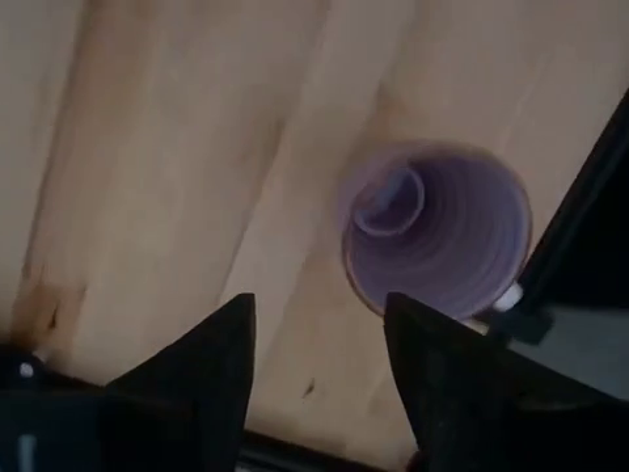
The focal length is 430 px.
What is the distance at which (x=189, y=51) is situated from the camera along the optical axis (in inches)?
9.92

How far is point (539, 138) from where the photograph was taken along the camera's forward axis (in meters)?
0.290

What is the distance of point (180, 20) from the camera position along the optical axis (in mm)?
247

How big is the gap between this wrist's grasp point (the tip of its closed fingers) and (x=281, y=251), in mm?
182

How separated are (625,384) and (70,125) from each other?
17.86 inches

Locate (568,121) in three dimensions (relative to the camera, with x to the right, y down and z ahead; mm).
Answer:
(166, -75, 289)

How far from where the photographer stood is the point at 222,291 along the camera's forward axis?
0.292m

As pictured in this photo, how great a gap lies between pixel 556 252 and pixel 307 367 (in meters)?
0.199

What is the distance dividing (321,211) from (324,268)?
4.0cm

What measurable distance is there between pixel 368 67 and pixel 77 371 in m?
0.287

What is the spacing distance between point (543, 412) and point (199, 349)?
5.1 cm

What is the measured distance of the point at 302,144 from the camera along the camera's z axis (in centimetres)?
27.3

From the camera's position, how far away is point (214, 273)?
28.7 centimetres

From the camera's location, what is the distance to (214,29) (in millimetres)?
250

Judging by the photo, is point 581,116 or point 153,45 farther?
point 581,116

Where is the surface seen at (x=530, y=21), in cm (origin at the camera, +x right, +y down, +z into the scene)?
(13.1, -13.1, 26.8)

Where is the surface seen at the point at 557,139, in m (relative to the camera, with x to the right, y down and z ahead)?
(0.161, -0.064, 0.292)

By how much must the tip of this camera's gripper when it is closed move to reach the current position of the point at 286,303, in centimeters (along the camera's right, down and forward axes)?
(-2.3, 2.8, 19.1)

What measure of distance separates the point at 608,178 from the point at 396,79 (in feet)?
0.538

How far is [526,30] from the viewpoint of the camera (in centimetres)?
26.9

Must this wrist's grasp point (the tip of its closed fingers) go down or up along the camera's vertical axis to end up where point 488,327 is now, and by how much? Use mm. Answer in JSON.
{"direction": "down", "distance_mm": 47}

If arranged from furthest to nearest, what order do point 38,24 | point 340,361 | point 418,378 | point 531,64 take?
1. point 340,361
2. point 531,64
3. point 38,24
4. point 418,378

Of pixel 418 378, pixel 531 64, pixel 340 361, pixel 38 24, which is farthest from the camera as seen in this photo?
pixel 340 361

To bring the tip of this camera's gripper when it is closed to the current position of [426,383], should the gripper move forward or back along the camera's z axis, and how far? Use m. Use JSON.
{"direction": "back", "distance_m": 0.028}

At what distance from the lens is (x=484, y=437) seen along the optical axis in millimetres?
64

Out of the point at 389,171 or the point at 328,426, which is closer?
the point at 389,171
